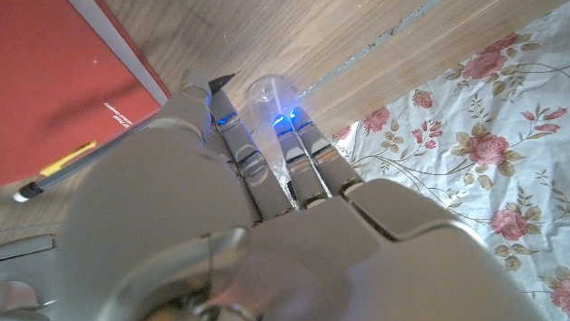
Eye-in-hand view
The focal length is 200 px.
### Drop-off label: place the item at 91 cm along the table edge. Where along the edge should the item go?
At 91 cm

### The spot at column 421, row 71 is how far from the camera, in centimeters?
40.7

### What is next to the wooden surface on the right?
A white cloth or sheet with a pink rose pattern is next to the wooden surface.

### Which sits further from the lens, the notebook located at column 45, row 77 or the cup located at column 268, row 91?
cup

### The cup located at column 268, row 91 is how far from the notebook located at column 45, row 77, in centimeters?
19.8

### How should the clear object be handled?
Grip it gently and steadily so it isn't cracked or knocked over.

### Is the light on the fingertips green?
No, the light on the fingertips is blue.

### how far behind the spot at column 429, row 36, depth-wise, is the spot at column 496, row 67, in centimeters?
9.5

